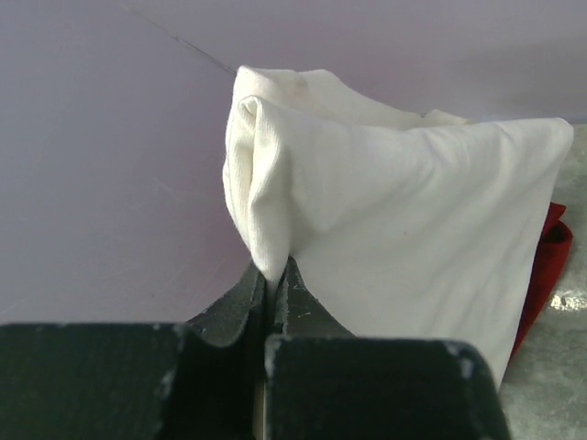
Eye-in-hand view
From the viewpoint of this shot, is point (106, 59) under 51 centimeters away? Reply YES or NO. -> YES.
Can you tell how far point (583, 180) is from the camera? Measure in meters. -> 0.321
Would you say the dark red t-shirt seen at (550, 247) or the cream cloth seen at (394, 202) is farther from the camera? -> dark red t-shirt
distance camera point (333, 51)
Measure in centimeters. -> 32.5
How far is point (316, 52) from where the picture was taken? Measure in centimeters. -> 33.4
